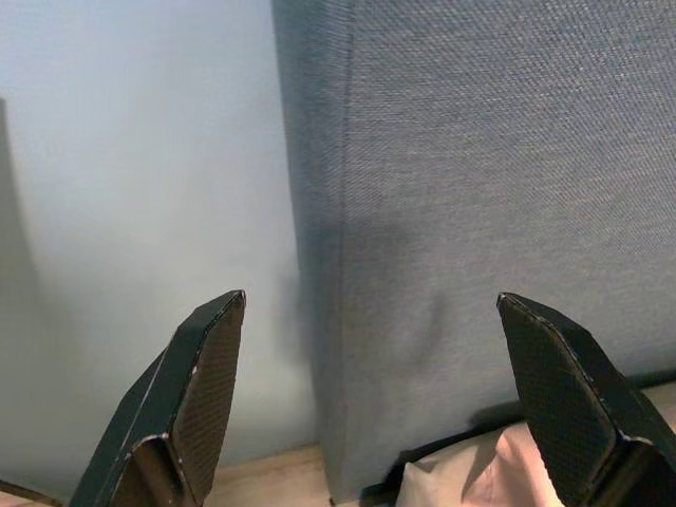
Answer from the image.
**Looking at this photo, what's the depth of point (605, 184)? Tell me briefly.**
Relative to the camera, point (605, 184) sits at a depth of 17.8 cm.

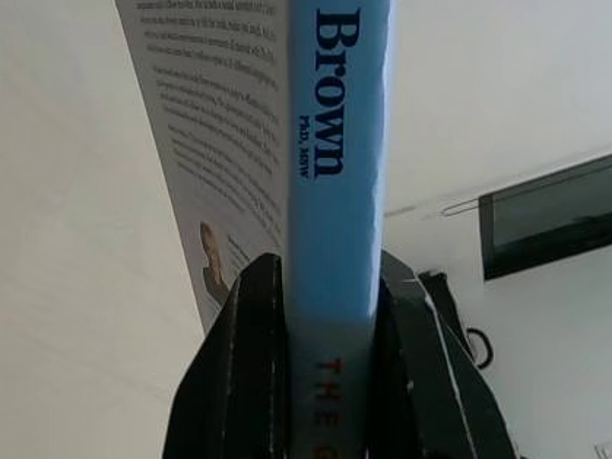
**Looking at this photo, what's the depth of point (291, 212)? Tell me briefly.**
Relative to the camera, point (291, 212) sits at a depth of 7.1 cm.

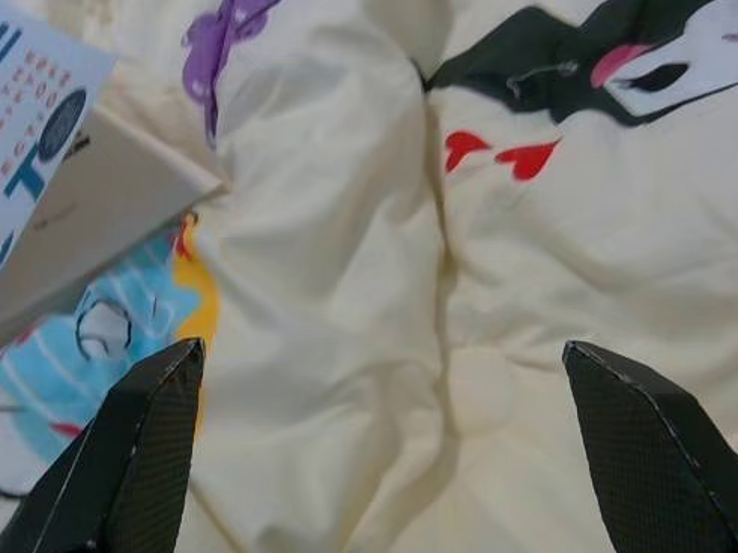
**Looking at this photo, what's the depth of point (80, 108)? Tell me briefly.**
Relative to the camera, point (80, 108) sits at a depth of 25.3 cm.

